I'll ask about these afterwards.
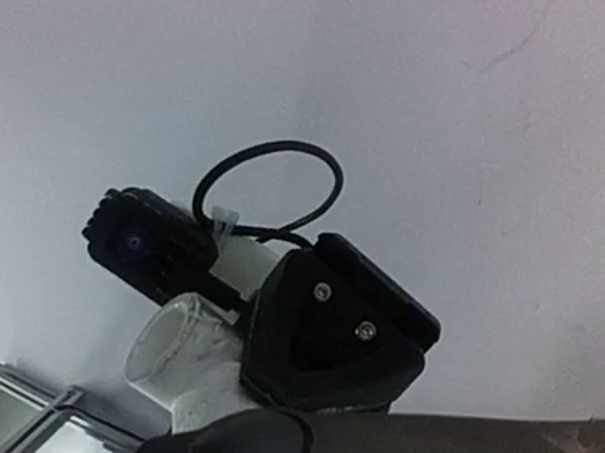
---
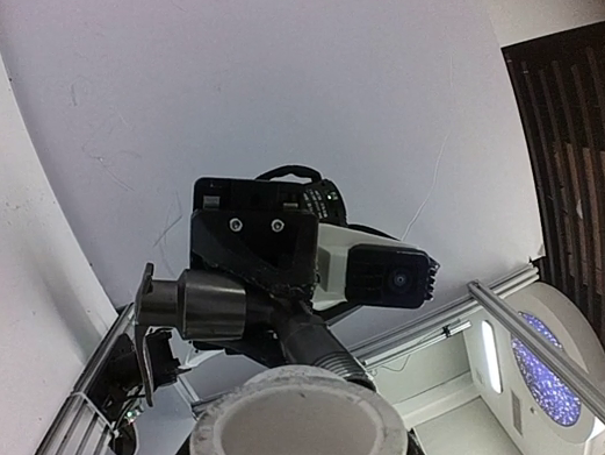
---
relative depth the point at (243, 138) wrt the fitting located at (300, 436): 66 centimeters
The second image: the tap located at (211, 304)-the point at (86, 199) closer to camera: The tap located at (211, 304)
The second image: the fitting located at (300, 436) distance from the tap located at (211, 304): 8 centimeters
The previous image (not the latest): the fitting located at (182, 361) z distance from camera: 14 centimeters
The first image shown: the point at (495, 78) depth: 52 centimeters
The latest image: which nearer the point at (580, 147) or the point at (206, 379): The point at (206, 379)
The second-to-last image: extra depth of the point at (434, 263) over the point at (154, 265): 38 centimeters
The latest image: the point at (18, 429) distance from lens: 37 centimeters
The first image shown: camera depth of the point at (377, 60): 55 centimeters
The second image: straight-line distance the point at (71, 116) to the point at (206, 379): 65 centimeters
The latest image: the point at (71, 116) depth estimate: 67 centimeters
